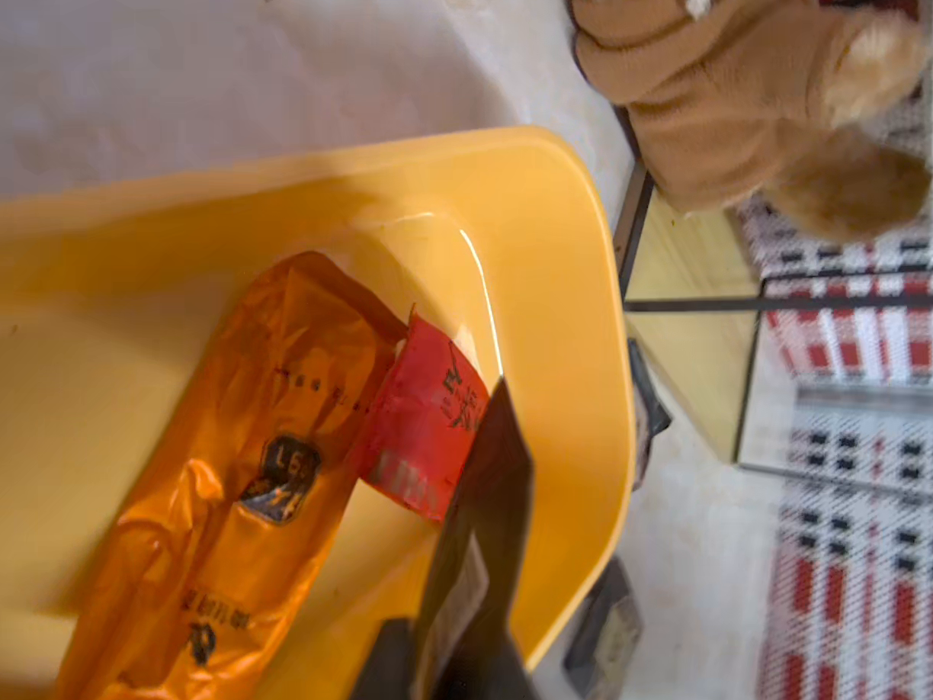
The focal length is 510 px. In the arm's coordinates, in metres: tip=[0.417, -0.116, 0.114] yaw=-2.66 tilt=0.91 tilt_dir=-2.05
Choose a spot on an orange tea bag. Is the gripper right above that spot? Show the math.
Orange tea bag: at (222, 534)
Spot straight below the gripper: (244, 540)
Offset right in the picture ≈ -0.005 m
Offset up in the picture ≈ 0.001 m
Picture right, in the arm's axes = (cos(yaw), sin(yaw)) = (cos(-2.66), sin(-2.66)) = (-0.886, -0.463)
Picture up, in the arm's axes = (-sin(yaw), cos(yaw)) = (0.463, -0.886)
Move = offset right × picture right + offset up × picture up = -0.005 × (-0.886, -0.463) + 0.001 × (0.463, -0.886) = (0.005, 0.001) m
Goal = tip + move = (0.417, -0.116) + (0.005, 0.001) = (0.422, -0.115) m
Distance to move = √(0.005² + 0.001²) = 0.005 m
Lined up (within 0.02 m)? 0.005 < 0.02, so yes
